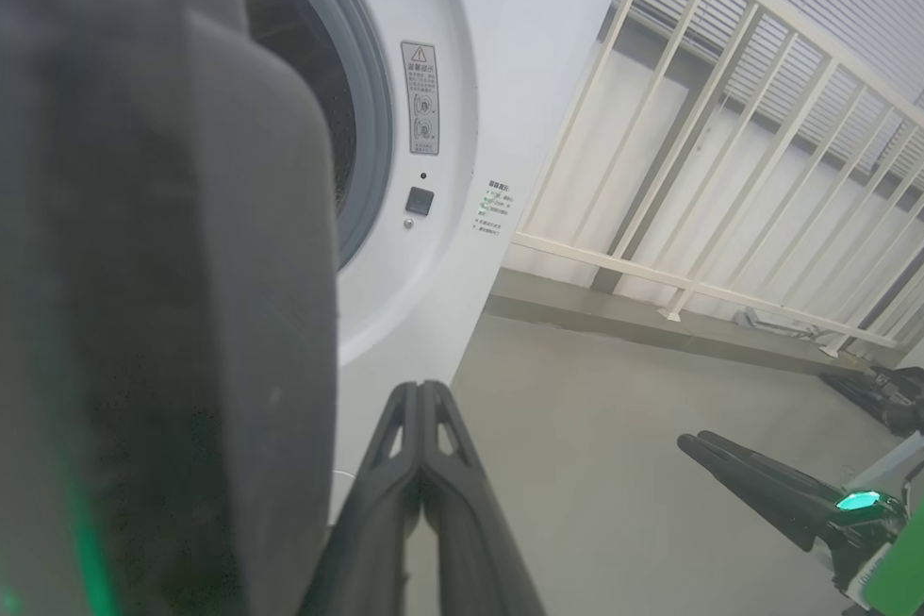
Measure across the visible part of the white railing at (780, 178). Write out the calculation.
True size ≈ 69.5 cm
Endpoints: (722, 300), (844, 47)
Size in the image = √((844 − 722)² + (300 − 47)²) = 281 px
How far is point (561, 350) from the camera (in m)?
1.211
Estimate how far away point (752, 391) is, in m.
1.375
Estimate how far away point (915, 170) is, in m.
1.354
